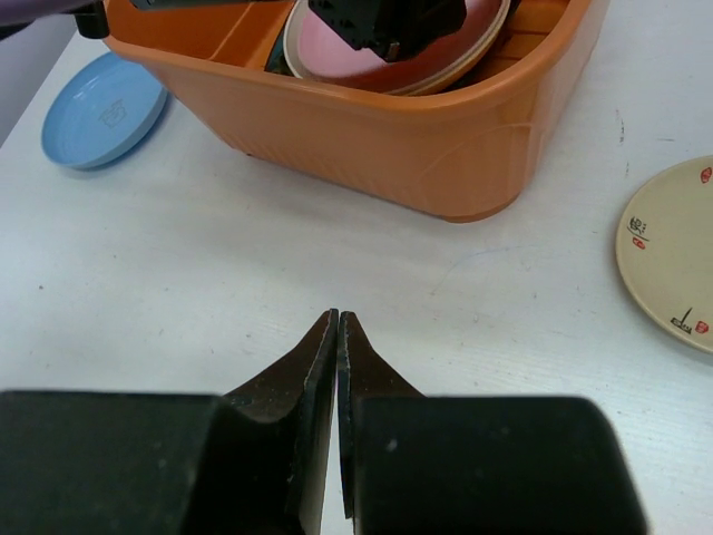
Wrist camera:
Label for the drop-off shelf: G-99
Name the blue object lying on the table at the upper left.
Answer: A plate
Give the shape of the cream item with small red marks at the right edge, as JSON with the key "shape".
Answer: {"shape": "round"}
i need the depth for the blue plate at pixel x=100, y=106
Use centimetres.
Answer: 60.1
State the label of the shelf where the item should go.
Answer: The item should go to the shelf labelled G-99.
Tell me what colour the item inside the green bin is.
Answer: The bin is orange, not green; the item inside is pink.
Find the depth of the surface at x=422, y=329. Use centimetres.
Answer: 34.5
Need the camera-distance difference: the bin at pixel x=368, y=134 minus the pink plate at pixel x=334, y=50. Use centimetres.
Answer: -10.1
